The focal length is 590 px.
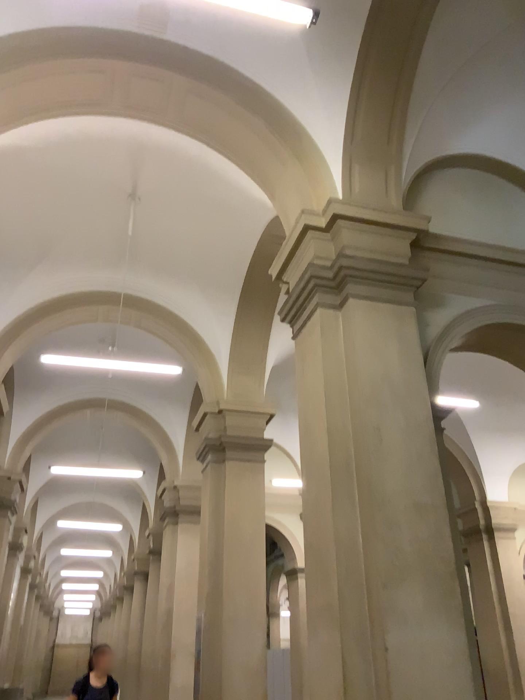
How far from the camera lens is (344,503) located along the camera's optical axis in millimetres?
3760

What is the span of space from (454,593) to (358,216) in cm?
279

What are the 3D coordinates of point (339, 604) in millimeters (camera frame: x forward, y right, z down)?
(3547, 458, 1553)

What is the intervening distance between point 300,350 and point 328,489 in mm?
1168

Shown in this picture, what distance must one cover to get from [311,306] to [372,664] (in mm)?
2451

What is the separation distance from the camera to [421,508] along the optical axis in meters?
3.67

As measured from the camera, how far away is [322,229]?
182 inches

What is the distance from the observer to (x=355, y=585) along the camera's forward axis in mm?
3547

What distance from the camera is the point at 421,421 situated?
13.2 feet

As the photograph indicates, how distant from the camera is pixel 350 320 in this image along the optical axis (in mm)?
4219

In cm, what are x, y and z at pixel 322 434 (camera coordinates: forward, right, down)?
(404, 41, 60)

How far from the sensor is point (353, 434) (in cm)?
389

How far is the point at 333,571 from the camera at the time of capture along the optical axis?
363 cm

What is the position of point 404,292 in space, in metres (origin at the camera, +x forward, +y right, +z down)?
(4.48, 1.08, -0.43)

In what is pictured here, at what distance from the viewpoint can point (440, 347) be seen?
459cm

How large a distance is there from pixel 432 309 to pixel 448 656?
2521 millimetres
